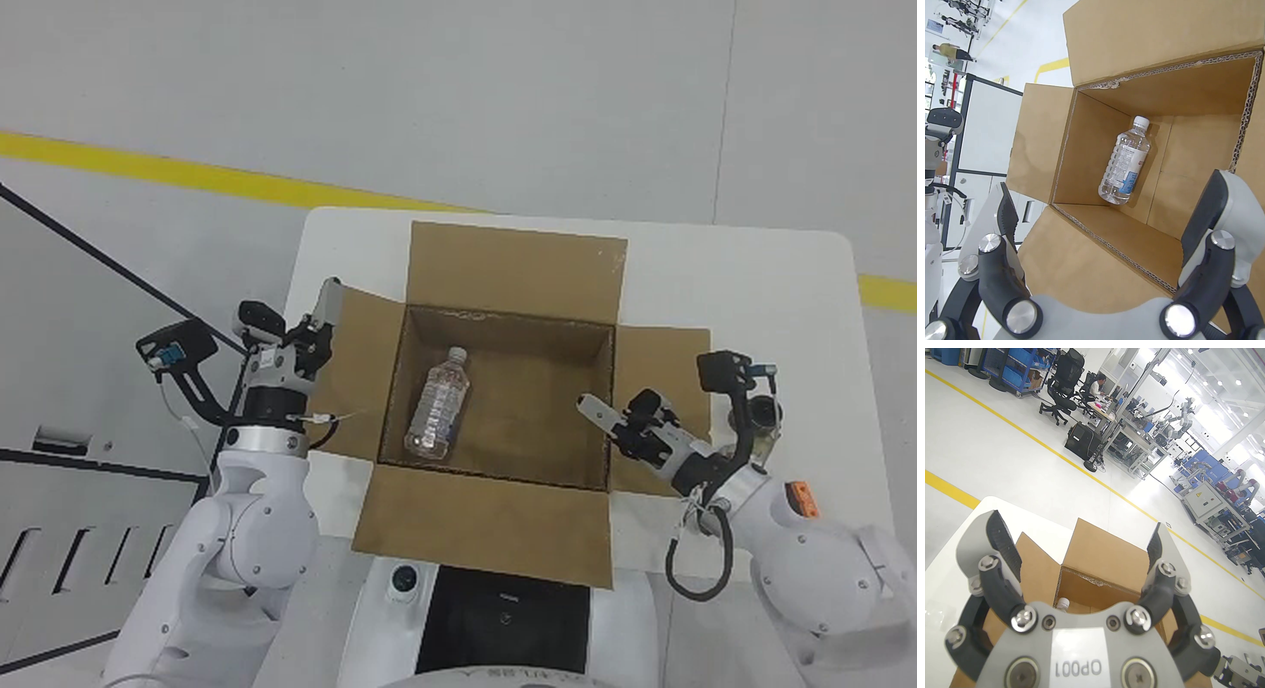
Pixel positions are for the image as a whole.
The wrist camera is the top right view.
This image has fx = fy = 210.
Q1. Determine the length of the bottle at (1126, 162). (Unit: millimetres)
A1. 184 millimetres

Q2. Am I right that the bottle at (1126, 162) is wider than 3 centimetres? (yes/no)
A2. yes

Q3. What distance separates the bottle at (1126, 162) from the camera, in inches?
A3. 16.5 inches

